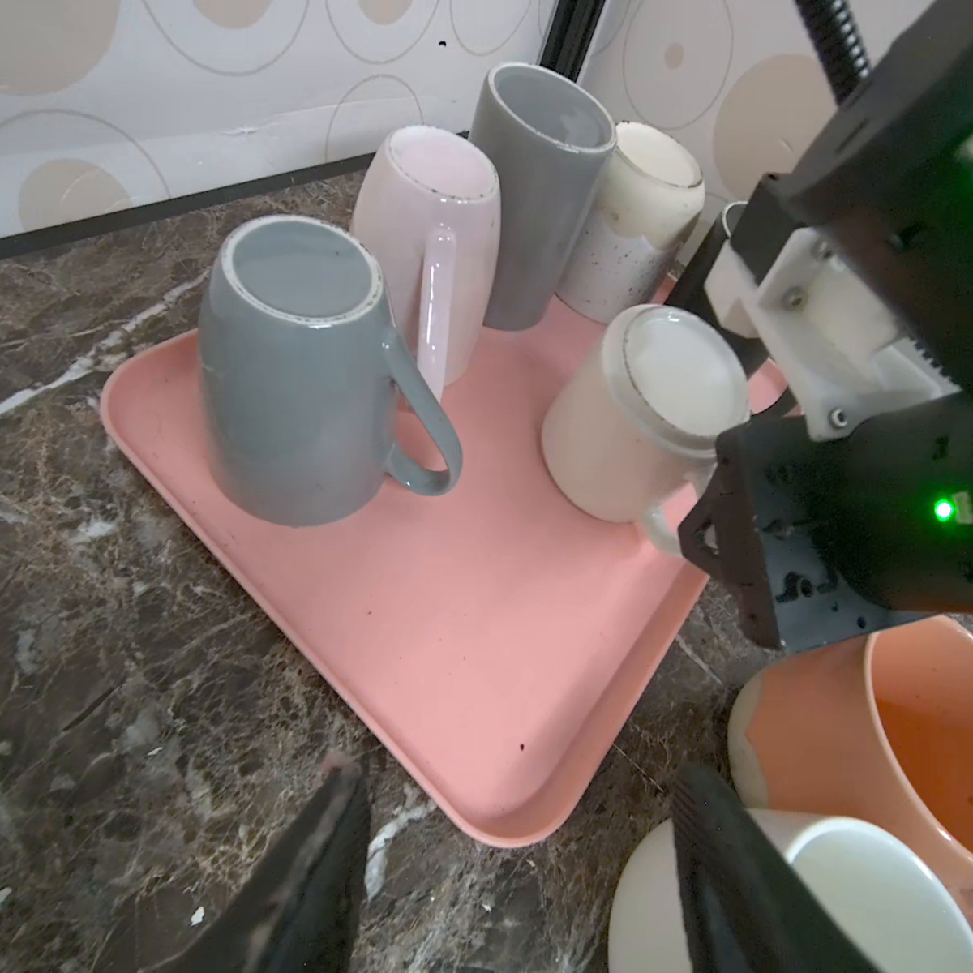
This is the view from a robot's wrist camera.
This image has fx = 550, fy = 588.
[request] Suppose the camera were aimed squarely at the tall grey cup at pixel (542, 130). Which way, left or right, should it pan to center the grey mug at pixel (304, 356)?
[reply] left
[request] Turning the image 90 degrees counterclockwise, in which half would the grey mug at pixel (304, 356) land, bottom or top?
[reply] bottom
[request] Suppose the grey mug at pixel (304, 356) and the tall grey cup were shifted, keeping their distances from the camera, so it looked straight through both. Which would be in front, the tall grey cup or the grey mug at pixel (304, 356)?
[reply] the grey mug
[request] In a depth image where larger numbers mean farther from the camera, which would have the smaller value, the grey mug at pixel (304, 356) or the tall grey cup?
[reply] the grey mug
